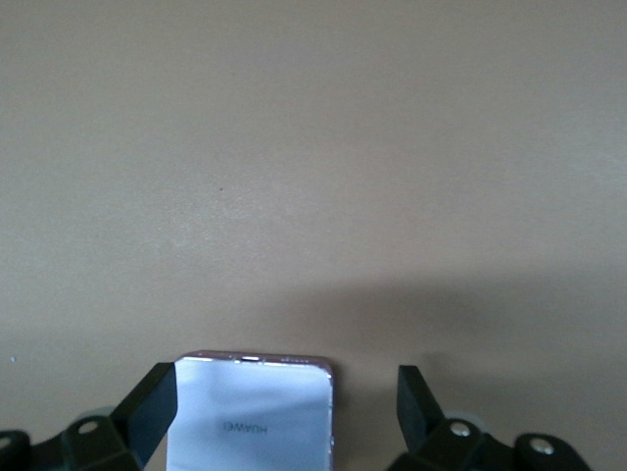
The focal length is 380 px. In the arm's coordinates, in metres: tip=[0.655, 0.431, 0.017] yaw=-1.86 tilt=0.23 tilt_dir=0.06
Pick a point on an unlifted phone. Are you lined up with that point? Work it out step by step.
Unlifted phone: pixel (250, 412)
Going straight down, the gripper lands at: (292, 372)
Gap right in the picture: about -0.019 m
Gap up in the picture: about -0.018 m
Picture right, in the arm's axes = (cos(yaw), sin(yaw)) = (cos(-1.86), sin(-1.86)) = (-0.285, -0.958)
Picture up, in the arm's axes = (-sin(yaw), cos(yaw)) = (0.958, -0.285)
Move = gap right * picture right + gap up * picture up = -0.019 * (-0.285, -0.958) + (-0.018) * (0.958, -0.285) = (-0.012, 0.023) m
Goal = tip + move = (0.655, 0.431) + (-0.012, 0.023) = (0.643, 0.454) m
Length of the move = sqrt((-0.012)^2 + 0.023^2) = 0.026 m
Lined up (within 0.02 m)? 0.026 >= 0.02, so no
